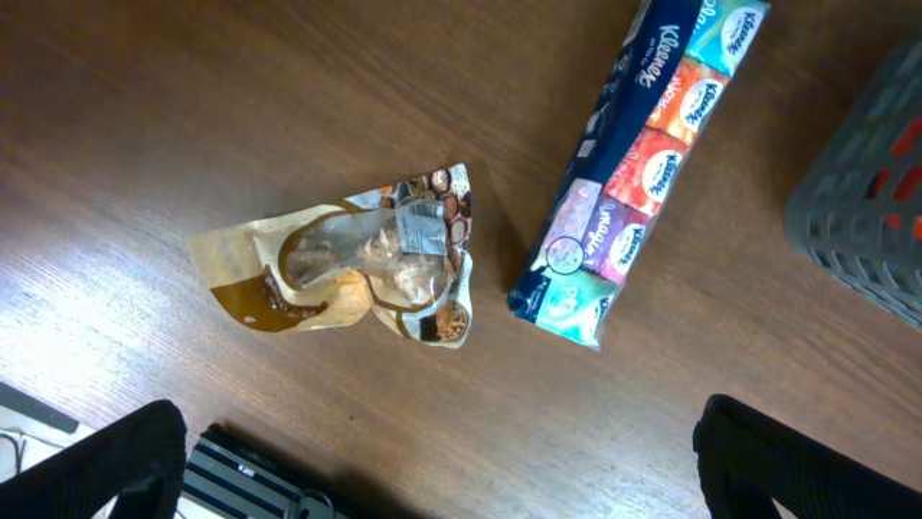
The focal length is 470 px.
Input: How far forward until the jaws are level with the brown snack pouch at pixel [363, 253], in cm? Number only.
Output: 25.3
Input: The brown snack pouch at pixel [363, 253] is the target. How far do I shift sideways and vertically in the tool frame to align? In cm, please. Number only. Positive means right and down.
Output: -7.6, 7.9
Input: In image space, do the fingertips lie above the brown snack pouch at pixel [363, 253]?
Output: no
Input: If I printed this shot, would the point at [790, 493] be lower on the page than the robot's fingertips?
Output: yes
